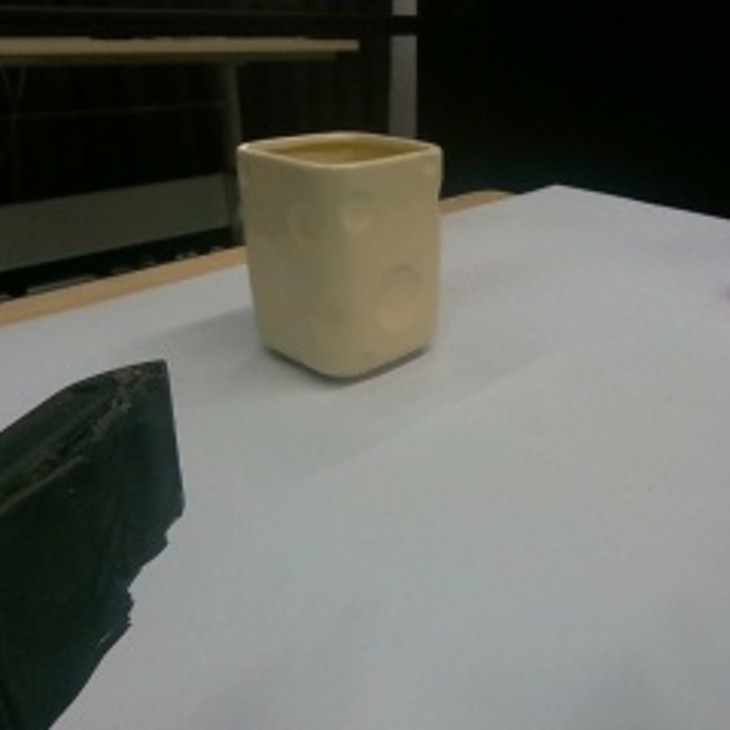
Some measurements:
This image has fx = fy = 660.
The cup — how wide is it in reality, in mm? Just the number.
97
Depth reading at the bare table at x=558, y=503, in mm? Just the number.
259
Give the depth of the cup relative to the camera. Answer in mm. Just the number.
301
